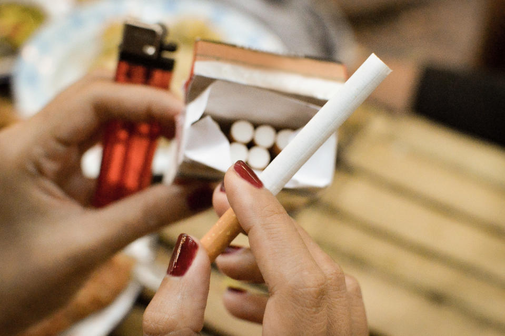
Tell me if the red lighter seen at x=132, y=135 is nearer to the camera than 0.3 metres.
=> yes
So how far away from us is the open cigarette box seen at x=253, y=104 in this picture, in metres?
=> Somewhere near 0.159 metres.
Distance of the spot at pixel x=240, y=73 from the lens, in metres?
=> Maybe 0.153 metres.
What is the distance between the open cigarette box seen at x=253, y=104 and the red lighter seen at x=132, y=135, measured point to point, in metres?
=> It comes to 0.069 metres.
Give the depth of the spot at pixel x=388, y=266 relative to the camera. Answer in metres.
=> About 0.257 metres from the camera.
what depth is the spot at pixel x=485, y=229 at
Answer in metres.
=> I'd say 0.275 metres.
What's the distance from my viewpoint to the spot at pixel x=116, y=282, in metres?
=> Depth: 0.242 metres.
